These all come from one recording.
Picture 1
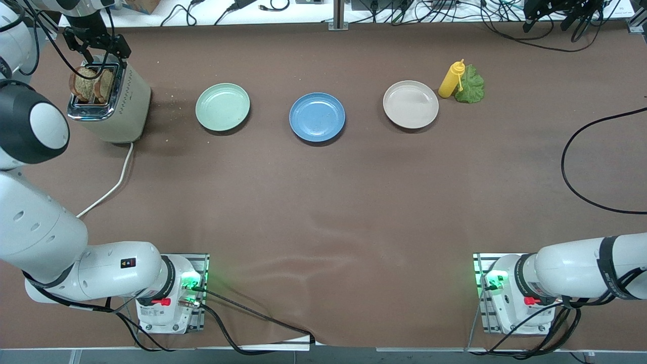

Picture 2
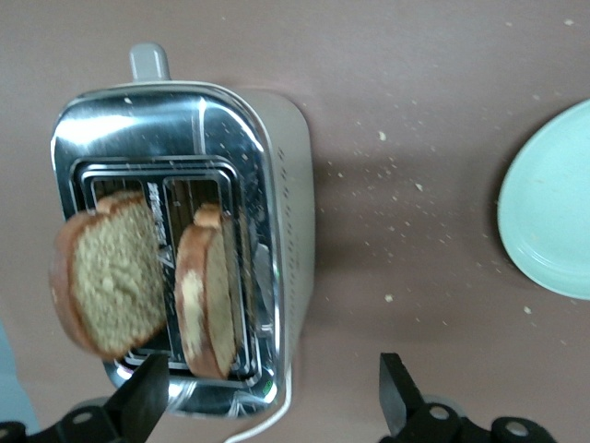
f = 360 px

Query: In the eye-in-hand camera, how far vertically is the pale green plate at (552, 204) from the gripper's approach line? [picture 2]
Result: Should be 67 mm up.
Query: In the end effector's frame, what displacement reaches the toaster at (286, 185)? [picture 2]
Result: 2 mm right, 83 mm up and 89 mm forward to reach the toaster at (286, 185).
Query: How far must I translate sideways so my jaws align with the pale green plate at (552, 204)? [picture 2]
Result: 259 mm right.
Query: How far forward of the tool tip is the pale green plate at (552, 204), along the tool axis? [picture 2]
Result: The pale green plate at (552, 204): 189 mm.
